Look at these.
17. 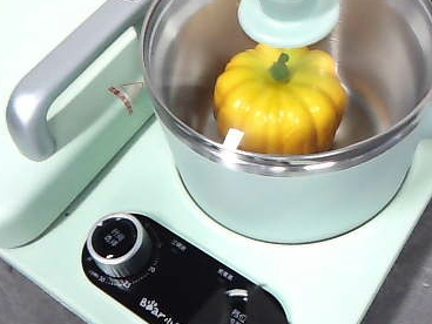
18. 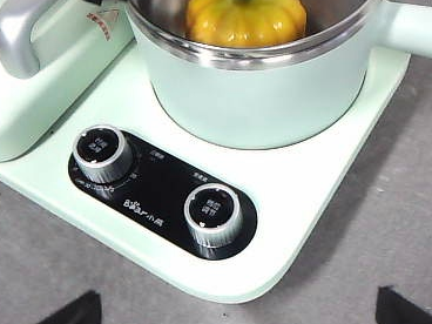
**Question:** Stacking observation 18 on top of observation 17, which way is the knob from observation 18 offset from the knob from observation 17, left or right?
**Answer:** right

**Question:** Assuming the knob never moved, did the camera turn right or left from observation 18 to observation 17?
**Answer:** right

